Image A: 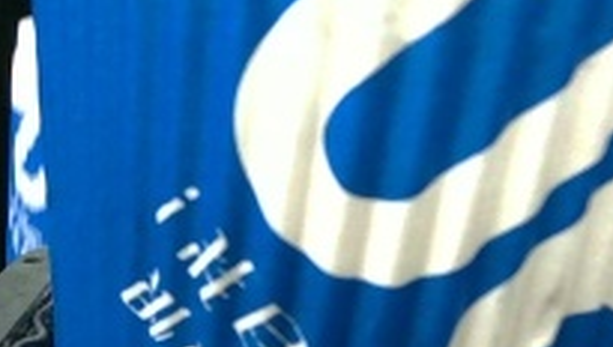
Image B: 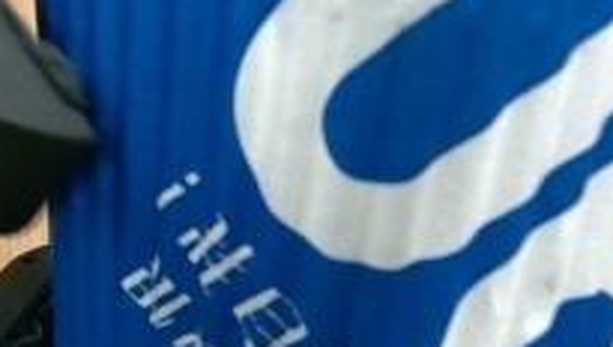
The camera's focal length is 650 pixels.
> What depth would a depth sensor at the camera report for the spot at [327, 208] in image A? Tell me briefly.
Roughly 4.5 cm from the viewpoint.
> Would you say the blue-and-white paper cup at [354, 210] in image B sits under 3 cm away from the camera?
no
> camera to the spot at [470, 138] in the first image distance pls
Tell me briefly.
Somewhere near 4.5 cm.
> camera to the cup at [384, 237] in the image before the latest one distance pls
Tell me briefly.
Estimated at 4.6 cm.
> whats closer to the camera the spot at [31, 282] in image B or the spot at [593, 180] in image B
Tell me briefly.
It looks like the spot at [593, 180] in image B is nearer.
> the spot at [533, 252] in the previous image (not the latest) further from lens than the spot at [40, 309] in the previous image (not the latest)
no
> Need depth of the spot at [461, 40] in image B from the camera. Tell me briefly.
That's 4.4 cm.
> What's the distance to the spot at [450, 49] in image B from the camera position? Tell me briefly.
It's 4.4 cm away.
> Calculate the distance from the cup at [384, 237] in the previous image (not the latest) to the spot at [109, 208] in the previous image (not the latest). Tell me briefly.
roughly 2.2 cm
